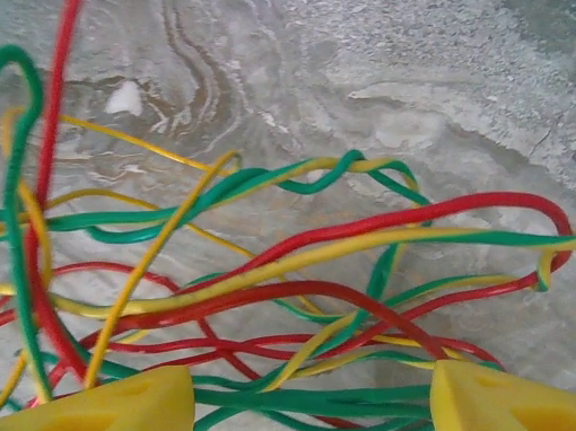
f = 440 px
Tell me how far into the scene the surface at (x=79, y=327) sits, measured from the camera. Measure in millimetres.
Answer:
About 187mm.
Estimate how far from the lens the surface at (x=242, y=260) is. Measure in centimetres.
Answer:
16.9cm, roughly.
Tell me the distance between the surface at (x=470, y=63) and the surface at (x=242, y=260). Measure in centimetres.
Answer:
I'd say 11.1cm.
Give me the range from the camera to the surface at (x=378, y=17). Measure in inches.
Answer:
6.9in from the camera.
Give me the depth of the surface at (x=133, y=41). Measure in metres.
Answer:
Approximately 0.219m.
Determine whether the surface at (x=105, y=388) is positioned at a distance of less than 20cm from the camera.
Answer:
Yes
